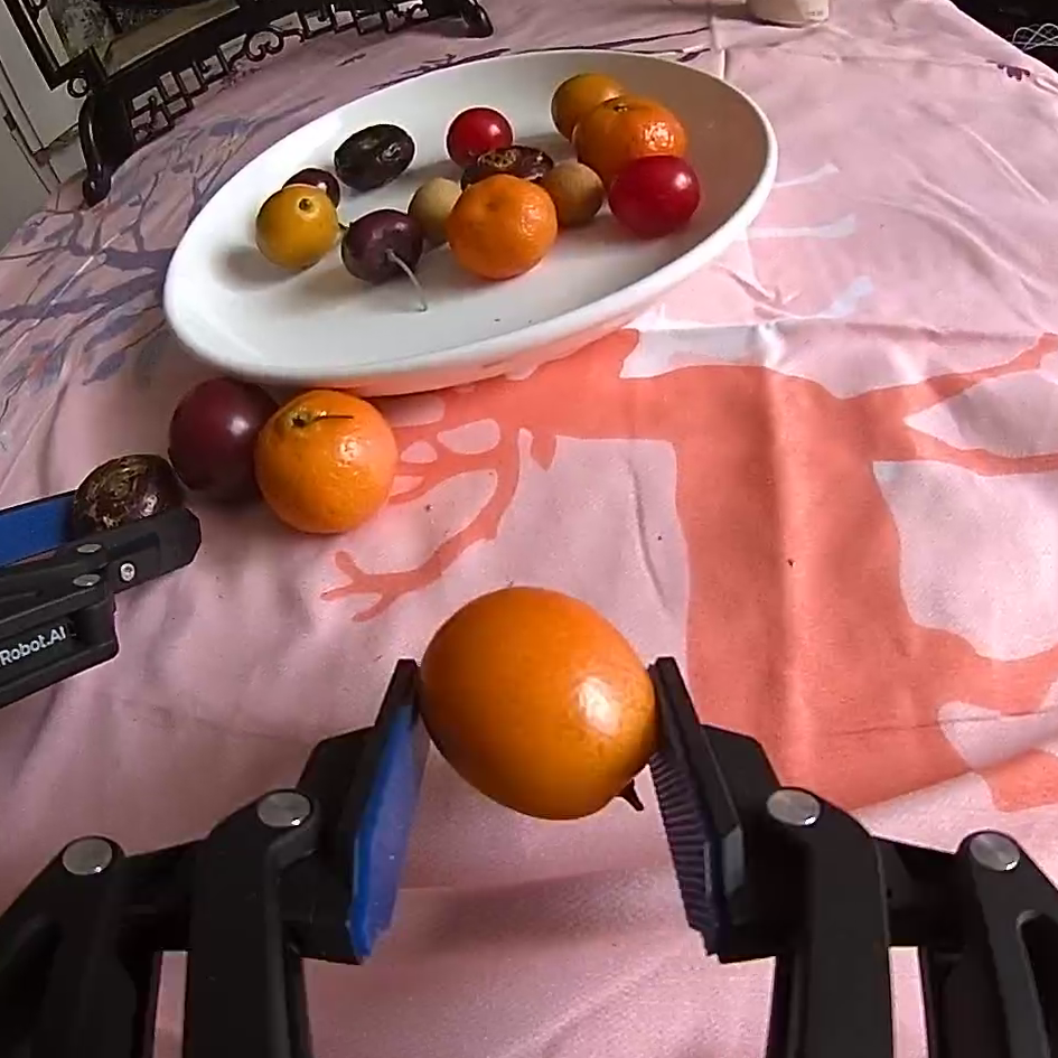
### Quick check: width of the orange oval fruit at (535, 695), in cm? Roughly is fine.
That'd be about 4 cm.

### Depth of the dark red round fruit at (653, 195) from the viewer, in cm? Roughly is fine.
22 cm, roughly.

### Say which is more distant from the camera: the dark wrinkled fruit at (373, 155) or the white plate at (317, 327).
I'd go with the dark wrinkled fruit.

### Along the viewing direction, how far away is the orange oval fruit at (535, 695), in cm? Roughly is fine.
Close to 10 cm.

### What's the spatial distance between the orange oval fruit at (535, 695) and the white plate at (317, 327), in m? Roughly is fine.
~0.19 m

